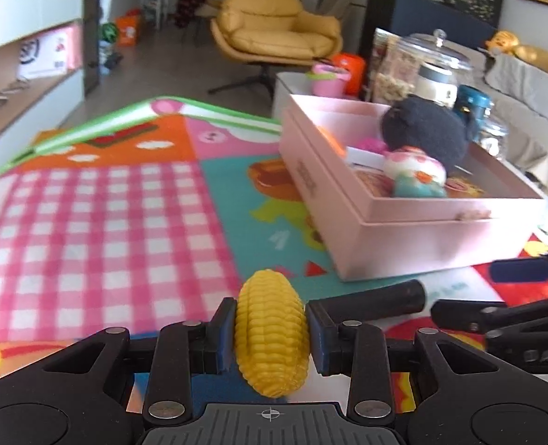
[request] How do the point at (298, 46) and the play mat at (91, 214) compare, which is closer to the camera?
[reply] play mat at (91, 214)
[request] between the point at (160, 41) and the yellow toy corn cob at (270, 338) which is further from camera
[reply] point at (160, 41)
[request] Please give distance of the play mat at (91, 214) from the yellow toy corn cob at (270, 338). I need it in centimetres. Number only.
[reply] 19.9
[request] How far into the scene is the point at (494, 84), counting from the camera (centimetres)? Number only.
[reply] 186.2
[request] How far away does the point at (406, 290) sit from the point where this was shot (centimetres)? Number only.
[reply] 20.4
